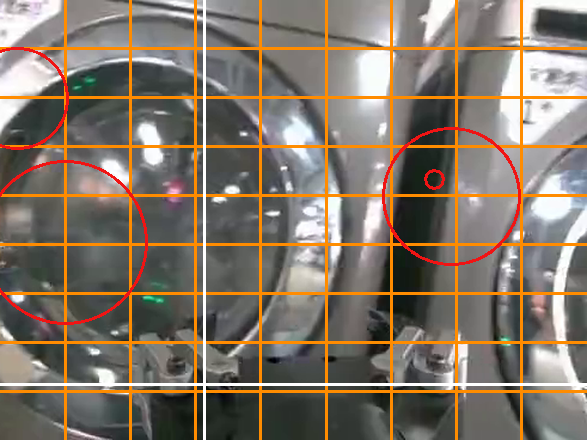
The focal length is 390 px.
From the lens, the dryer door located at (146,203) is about 560 millimetres away.
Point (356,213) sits 548 millimetres from the camera.
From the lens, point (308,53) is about 548 millimetres away.
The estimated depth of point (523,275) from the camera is 542 millimetres.
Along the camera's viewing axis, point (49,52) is 505 millimetres out.
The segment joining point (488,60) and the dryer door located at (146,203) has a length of 525 millimetres.
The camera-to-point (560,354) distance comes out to 528 millimetres.
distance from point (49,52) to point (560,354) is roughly 793 millimetres
